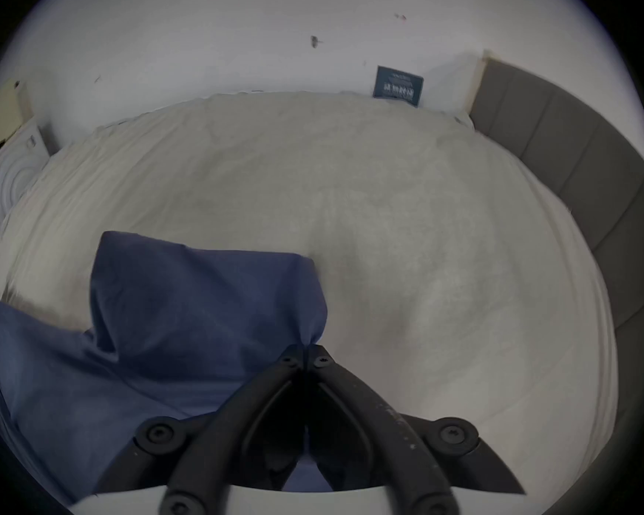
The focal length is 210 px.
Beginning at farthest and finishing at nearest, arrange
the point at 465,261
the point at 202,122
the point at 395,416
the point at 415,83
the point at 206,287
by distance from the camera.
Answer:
the point at 415,83 > the point at 202,122 > the point at 465,261 > the point at 206,287 > the point at 395,416

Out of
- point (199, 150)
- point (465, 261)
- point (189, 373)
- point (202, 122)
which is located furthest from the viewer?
point (202, 122)

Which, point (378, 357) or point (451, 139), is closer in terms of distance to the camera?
point (378, 357)

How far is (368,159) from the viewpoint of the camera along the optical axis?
24.0 cm

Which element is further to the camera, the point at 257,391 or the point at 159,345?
the point at 159,345

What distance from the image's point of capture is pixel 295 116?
0.332m

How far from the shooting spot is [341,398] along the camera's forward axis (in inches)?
2.45

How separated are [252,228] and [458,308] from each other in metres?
0.176

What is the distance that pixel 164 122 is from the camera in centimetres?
34.1

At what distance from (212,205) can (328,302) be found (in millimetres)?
136

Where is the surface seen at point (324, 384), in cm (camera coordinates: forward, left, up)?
(7.1, -0.1, -4.9)

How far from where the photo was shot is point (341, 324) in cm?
12.8

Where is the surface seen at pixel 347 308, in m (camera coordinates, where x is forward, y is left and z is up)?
(0.134, -0.017, -0.033)

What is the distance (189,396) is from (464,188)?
35.1 cm

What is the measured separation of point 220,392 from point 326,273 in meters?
0.106

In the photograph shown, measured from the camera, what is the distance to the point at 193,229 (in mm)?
156

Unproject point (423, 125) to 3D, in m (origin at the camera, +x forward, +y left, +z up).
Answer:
(0.384, -0.237, 0.300)

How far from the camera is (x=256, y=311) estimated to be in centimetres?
12.6

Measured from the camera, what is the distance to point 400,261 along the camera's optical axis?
0.516 feet

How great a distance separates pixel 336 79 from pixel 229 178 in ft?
2.166

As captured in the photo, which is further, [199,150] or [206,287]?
[199,150]

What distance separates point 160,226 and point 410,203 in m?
0.244

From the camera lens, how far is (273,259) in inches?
5.62
